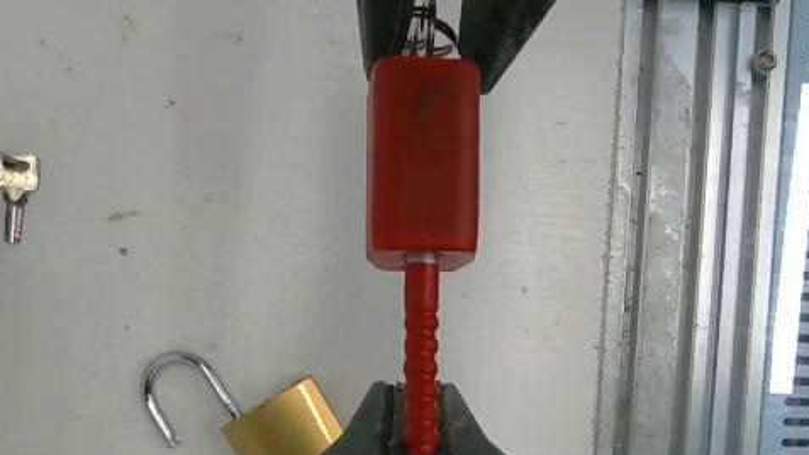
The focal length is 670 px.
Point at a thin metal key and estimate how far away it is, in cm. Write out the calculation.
Position in the image: (16, 172)
Opposite edges: (16, 155), (16, 243)
Size in pixels = 243 - 155 = 88 px
Physical size ≈ 4.0 cm
Depth = focal length · physical size / size in pixels = 670 · 4.0 / 88 = 30.5 cm
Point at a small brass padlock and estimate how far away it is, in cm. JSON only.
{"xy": [294, 426], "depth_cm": 30.4}
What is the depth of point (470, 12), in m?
0.117
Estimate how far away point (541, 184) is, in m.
0.327
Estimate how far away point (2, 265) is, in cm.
30.3
